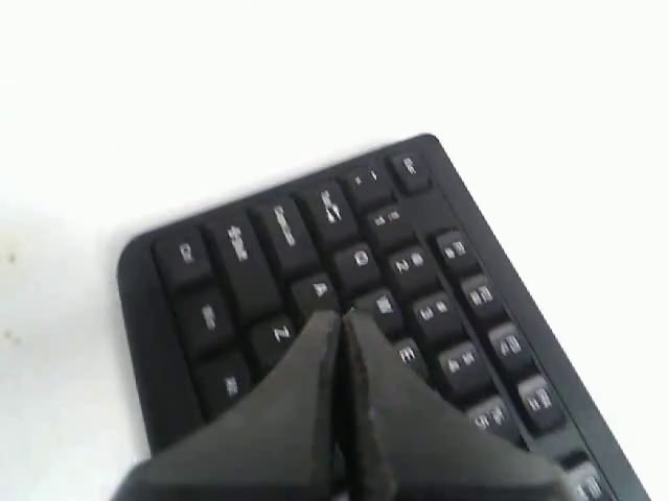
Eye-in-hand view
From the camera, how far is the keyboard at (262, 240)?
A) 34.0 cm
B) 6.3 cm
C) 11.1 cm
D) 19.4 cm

D) 19.4 cm

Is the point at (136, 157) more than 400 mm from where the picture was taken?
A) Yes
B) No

B) No

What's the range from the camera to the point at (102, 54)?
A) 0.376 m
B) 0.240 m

B) 0.240 m

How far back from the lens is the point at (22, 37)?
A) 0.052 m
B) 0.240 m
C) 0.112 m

B) 0.240 m

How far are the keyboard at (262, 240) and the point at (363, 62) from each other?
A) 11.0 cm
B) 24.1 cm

A) 11.0 cm

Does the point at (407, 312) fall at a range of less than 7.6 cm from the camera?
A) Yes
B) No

B) No

